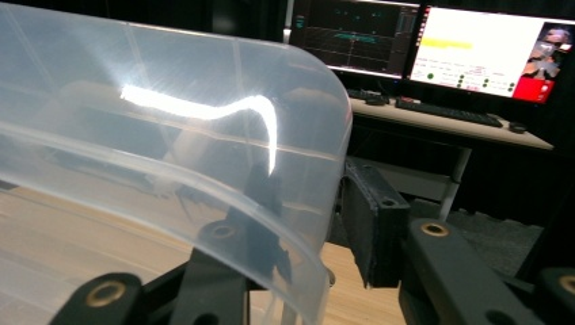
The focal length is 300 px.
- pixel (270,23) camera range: 1.75 m.
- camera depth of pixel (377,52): 1.49 m.
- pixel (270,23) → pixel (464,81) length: 1.11 m.
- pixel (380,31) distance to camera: 1.47 m.
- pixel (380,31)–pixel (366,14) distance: 0.11 m.
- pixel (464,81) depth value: 1.43 m.
